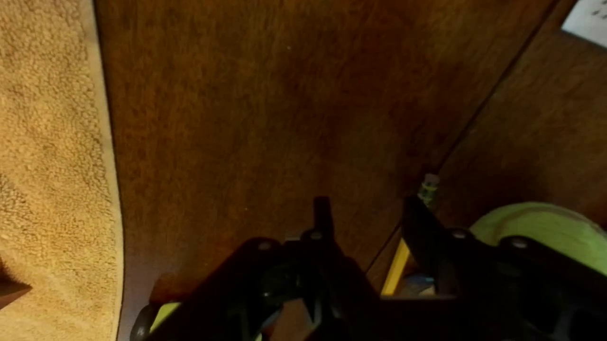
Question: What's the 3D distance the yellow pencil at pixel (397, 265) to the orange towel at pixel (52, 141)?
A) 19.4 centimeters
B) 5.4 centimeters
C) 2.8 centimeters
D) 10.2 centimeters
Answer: A) 19.4 centimeters

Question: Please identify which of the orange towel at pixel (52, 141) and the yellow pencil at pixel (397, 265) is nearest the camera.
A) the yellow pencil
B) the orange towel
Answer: B) the orange towel

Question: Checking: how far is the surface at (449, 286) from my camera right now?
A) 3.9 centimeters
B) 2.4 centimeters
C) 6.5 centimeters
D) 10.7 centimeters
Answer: D) 10.7 centimeters

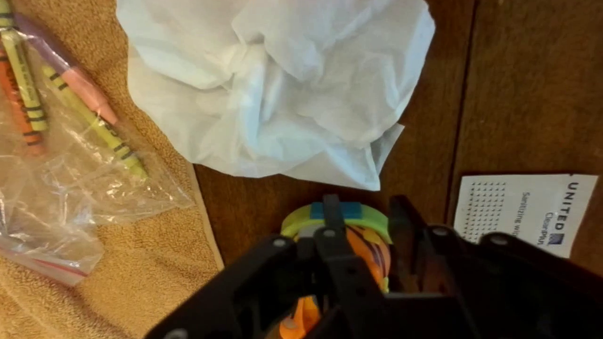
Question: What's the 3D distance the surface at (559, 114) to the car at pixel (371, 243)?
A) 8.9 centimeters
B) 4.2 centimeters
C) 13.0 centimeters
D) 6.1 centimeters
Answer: C) 13.0 centimeters

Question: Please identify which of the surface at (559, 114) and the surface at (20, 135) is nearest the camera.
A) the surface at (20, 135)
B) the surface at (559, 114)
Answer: B) the surface at (559, 114)

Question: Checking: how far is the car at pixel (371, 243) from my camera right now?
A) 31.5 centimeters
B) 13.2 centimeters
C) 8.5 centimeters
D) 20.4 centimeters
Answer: D) 20.4 centimeters

